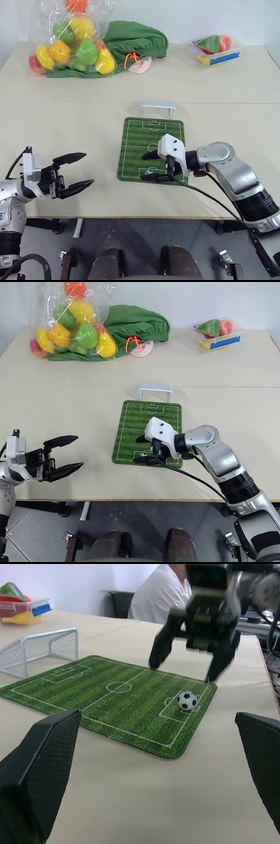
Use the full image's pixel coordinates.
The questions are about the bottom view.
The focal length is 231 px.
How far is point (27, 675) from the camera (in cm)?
32.6
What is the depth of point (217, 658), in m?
0.256
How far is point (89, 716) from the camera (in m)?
0.245
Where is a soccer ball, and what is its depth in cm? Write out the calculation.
Position in the image: (187, 700)
Edges: (180, 693), (194, 708)
Span in pixels = √((194 - 180)² + (708 - 693)²) = 21 px
Actual span ≈ 2.4 cm
Distance = focal length × actual span / span in pixels = 231 × 2.4 / 21 = 26.4 cm
